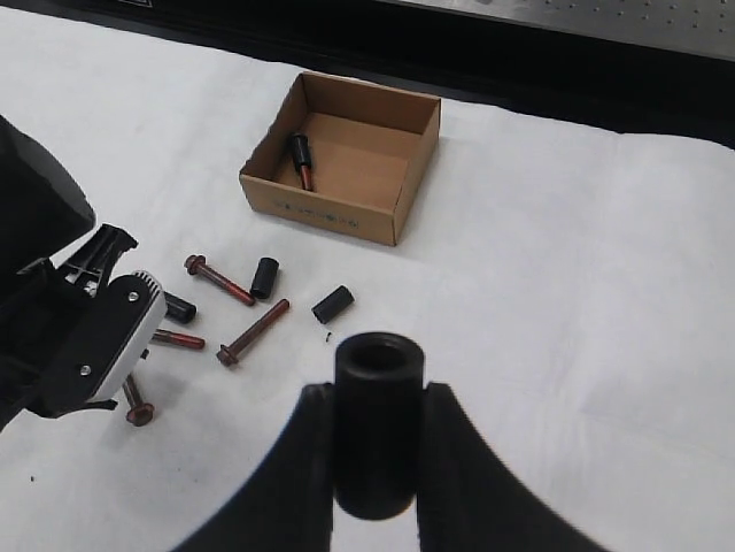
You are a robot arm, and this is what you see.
Q1. How far does the camera sit from the upright black sleeve located at (379, 431) (centimetres)? Leave out the unit.
A1. 10.5

Q2. Less than 93 cm from the camera: is that where the point at (30, 519) is? Write 1 for yes and 0 for no.
A2. 1

Q3. depth check: the point at (480, 236) vs the point at (172, 480), which is farther
A3. point at (480, 236)

Q4. What distance is the point at (681, 231) from the camera at (centimetres)? Leave out the unit.
A4. 49.7

Q5. Which one is closer up, the point at (91, 60) or the point at (420, 475)?
A5. point at (420, 475)

